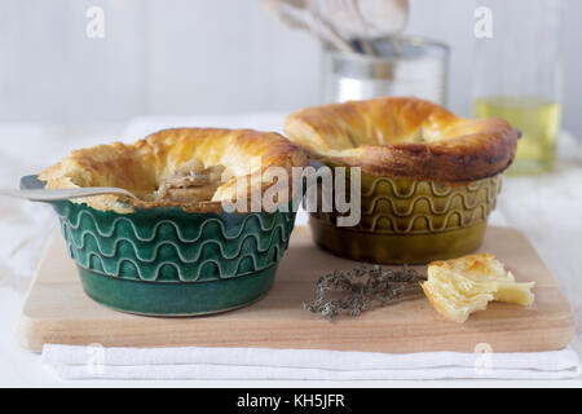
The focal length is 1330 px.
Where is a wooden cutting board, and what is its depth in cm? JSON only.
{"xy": [296, 325], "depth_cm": 62.2}
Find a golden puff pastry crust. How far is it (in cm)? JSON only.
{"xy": [168, 159], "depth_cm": 68.5}
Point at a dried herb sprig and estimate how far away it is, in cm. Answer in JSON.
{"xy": [364, 290], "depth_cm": 65.1}
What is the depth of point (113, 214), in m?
0.603
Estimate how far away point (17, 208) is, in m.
0.837
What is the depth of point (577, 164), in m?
0.978
